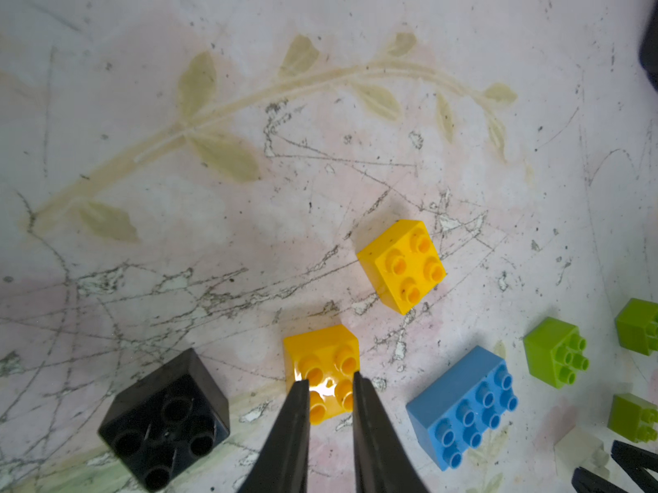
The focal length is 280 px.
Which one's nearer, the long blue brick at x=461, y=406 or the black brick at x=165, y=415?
The black brick
